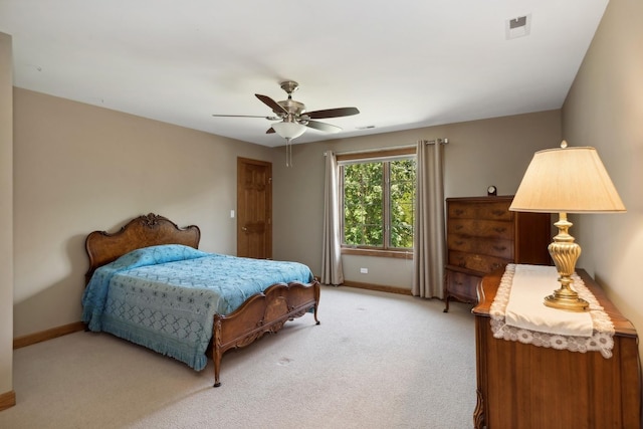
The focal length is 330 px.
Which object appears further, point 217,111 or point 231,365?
point 217,111

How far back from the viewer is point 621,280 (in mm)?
1778

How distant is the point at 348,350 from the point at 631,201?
2345 mm

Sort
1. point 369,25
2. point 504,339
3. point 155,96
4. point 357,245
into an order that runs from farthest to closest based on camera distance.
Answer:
point 357,245
point 155,96
point 369,25
point 504,339

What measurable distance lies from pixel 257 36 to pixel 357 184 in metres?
3.47

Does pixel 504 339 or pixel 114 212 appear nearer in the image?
pixel 504 339

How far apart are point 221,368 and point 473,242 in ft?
9.75

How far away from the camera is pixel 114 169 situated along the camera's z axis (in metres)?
3.92

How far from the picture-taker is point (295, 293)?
3.44 metres

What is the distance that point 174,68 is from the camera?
9.13ft

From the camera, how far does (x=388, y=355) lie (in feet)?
9.76

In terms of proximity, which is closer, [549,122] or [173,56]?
[173,56]

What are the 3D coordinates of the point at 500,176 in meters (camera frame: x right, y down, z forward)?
(2.32, -0.49, 4.28)

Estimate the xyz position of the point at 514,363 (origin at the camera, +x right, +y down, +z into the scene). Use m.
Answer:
(0.78, 0.60, 1.33)

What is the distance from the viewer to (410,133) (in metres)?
4.91

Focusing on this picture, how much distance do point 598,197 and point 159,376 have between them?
9.92 feet

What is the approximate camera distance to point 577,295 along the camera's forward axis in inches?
55.9

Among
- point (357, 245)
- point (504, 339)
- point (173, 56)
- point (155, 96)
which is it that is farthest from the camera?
point (357, 245)

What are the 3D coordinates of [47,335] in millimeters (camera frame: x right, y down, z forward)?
(-2793, 1230, 3371)

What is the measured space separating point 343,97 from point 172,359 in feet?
9.88

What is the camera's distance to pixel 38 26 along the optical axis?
2160mm

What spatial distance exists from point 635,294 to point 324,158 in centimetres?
456

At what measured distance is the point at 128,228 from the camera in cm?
402
